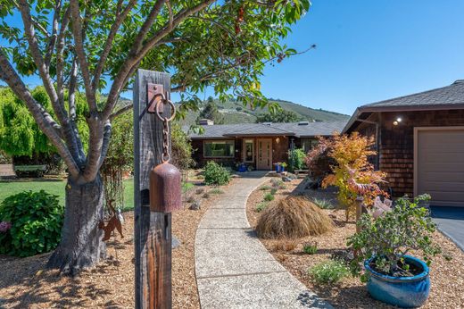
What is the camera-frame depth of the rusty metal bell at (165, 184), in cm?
166.4
